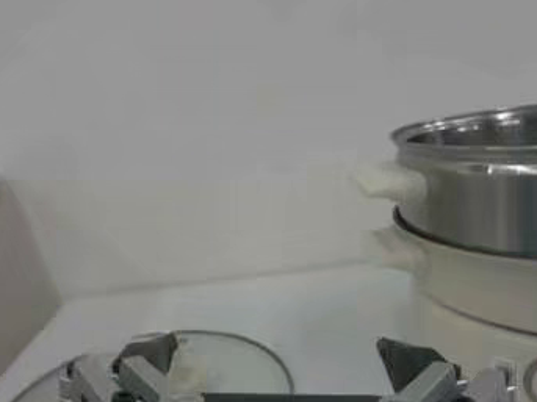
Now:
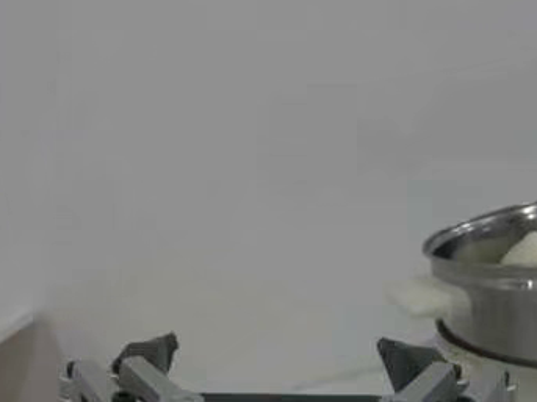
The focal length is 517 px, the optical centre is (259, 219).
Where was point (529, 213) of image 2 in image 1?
[504, 119]
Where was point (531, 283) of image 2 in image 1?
[491, 169]
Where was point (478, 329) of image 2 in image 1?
[431, 215]
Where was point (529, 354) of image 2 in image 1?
[476, 238]
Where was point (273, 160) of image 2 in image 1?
[255, 41]
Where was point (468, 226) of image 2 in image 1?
[442, 124]
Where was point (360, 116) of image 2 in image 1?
[352, 4]
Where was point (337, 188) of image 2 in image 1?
[318, 79]
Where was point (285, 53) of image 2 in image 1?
out of view
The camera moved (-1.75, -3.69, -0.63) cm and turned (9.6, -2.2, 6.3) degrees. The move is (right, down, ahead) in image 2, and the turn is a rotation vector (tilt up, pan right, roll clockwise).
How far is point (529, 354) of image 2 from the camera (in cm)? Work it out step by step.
Match in image 1: (476, 238)
Lens distortion: small
Without the rotation = (476, 238) rotated by (-9.6, 2.2, -6.3) degrees = (509, 301)
Parallax in y = 301 - 354 = -53 px
Pixels from centre = 301 - 219 = 82 px
Depth = (focal length * move down - pixels from centre * move ahead) / parallax = (517 * (-3.69) - 82 * (-0.63)) / (-53) = (-1907.73 - (-51.66)) / (-53) = -1856.07 / (-53) = 35.0 cm
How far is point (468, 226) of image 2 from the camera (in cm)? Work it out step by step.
Match in image 1: (442, 124)
Lens distortion: small
Without the rotation = (442, 124) rotated by (-9.6, 2.2, -6.3) degrees = (454, 190)
Parallax in y = 190 - 226 = -36 px
Pixels from centre = 190 - 219 = -29 px
Depth = (focal length * move down - pixels from centre * move ahead) / parallax = (517 * (-3.69) - (-29) * (-0.63)) / (-36) = (-1907.73 - 18.27) / (-36) = -1926 / (-36) = 53.5 cm
